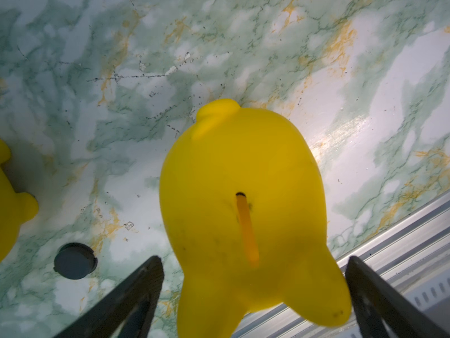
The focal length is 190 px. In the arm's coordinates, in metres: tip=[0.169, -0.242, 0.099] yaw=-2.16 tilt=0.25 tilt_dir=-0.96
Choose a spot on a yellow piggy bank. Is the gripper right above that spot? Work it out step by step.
Yellow piggy bank: at (242, 198)
Going straight down, the gripper lands at: (241, 192)
Error right in the picture: about -0.003 m
Error up in the picture: about 0.034 m (measured parallel to the ground, though from here the point appears below the landing spot)
Picture right, in the arm's axes = (cos(yaw), sin(yaw)) = (cos(-2.16), sin(-2.16)) = (-0.556, -0.831)
Picture up, in the arm's axes = (-sin(yaw), cos(yaw)) = (0.831, -0.556)
Move = error right * picture right + error up * picture up = -0.003 * (-0.556, -0.831) + 0.034 * (0.831, -0.556) = (0.030, -0.016) m
Target = tip + move = (0.169, -0.242) + (0.030, -0.016) = (0.199, -0.258) m
Distance to move = sqrt(0.030^2 + (-0.016)^2) = 0.034 m
Lined up (within 0.02 m)? 0.034 >= 0.02, so no
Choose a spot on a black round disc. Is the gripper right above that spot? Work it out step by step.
Black round disc: at (75, 261)
Going straight down, the gripper lands at: (241, 192)
Error right in the picture: about -0.162 m
Error up in the picture: about -0.060 m
Picture right, in the arm's axes = (cos(yaw), sin(yaw)) = (cos(-2.16), sin(-2.16)) = (-0.556, -0.831)
Picture up, in the arm's axes = (-sin(yaw), cos(yaw)) = (0.831, -0.556)
Move = error right * picture right + error up * picture up = -0.162 * (-0.556, -0.831) + (-0.060) * (0.831, -0.556) = (0.040, 0.168) m
Target = tip + move = (0.169, -0.242) + (0.040, 0.168) = (0.209, -0.074) m
Distance to move = sqrt(0.040^2 + 0.168^2) = 0.173 m
Lined up (within 0.02 m)? 0.173 >= 0.02, so no
